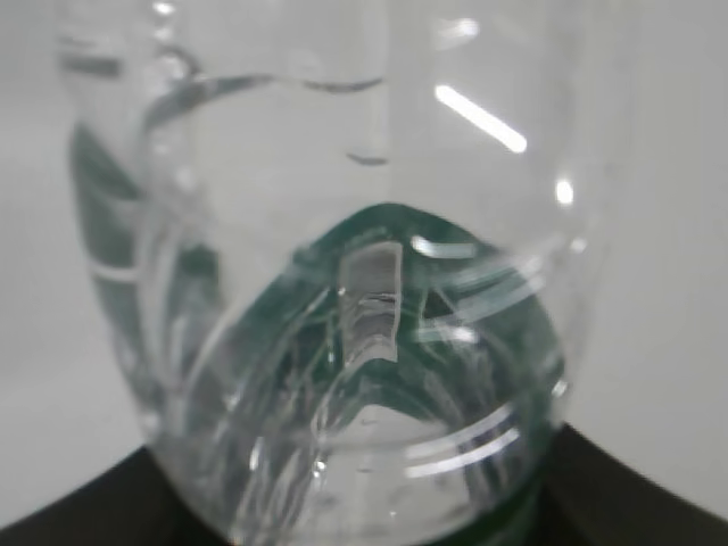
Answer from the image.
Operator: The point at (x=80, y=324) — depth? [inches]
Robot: 10 in, roughly.
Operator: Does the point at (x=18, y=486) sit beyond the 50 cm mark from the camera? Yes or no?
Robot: No
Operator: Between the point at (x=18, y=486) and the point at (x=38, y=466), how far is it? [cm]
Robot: My estimate is 1 cm.
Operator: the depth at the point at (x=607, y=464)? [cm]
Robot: Around 7 cm.
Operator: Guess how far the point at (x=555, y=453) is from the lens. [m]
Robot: It's about 0.08 m away.
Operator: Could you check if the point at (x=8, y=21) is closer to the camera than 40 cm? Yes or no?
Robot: Yes
